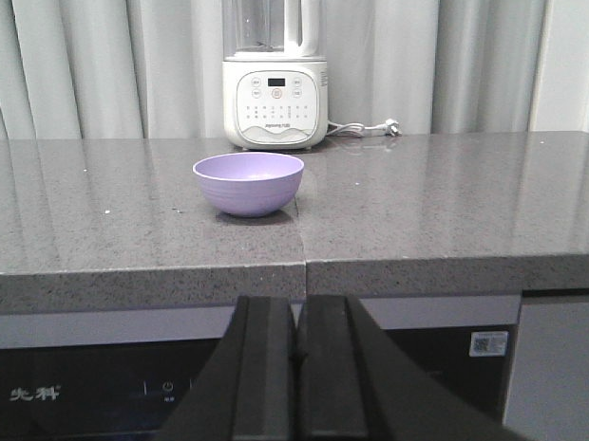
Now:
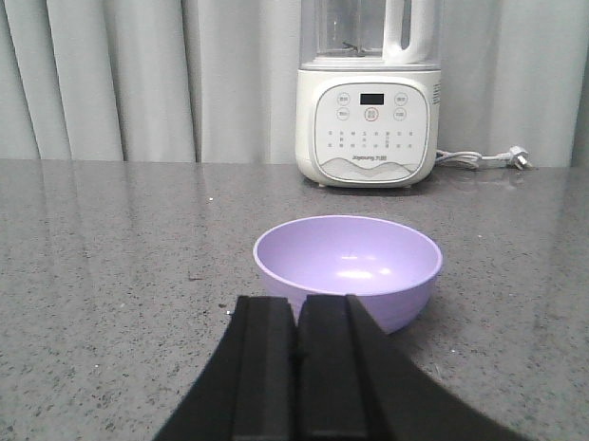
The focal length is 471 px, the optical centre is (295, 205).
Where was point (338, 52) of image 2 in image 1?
[252, 48]
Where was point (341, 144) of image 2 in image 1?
[256, 116]
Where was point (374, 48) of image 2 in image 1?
[279, 46]
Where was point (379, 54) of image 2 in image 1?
[282, 50]
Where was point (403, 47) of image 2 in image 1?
[298, 45]
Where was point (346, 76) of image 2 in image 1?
[257, 65]
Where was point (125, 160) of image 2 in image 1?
[83, 138]
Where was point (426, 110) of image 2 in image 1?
[315, 90]
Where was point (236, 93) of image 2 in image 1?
[174, 81]
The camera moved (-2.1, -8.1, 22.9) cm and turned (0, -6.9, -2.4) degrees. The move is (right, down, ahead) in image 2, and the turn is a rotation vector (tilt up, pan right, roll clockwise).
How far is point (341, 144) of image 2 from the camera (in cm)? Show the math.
Same point in image 1: (256, 116)
Lens distortion: small
Without the rotation = (256, 116) rotated by (0, 6.9, 2.4) degrees = (317, 116)
Shift in y = 116 - 144 = -28 px
Pixels from centre = 116 - 205 = -89 px
Depth = (focal length * move down - pixels from centre * move ahead) / shift = (471 * (-8.1) - (-89) * 22.9) / (-28) = (-3815.1 - (-2038.1)) / (-28) = -1777 / (-28) = 63.5 cm
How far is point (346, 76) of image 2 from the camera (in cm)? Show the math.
Same point in image 1: (257, 65)
Lens distortion: small
Without the rotation = (257, 65) rotated by (0, 6.9, 2.4) degrees = (320, 65)
Shift in x = 320 - 346 = -26 px
Pixels from centre = 320 - 295 = 25 px
Depth = (focal length * move right - pixels from centre * move ahead) / shift = (471 * (-2.1) - 25 * 22.9) / (-26) = (-989.1 - 572.5) / (-26) = -1561.6 / (-26) = 60.1 cm
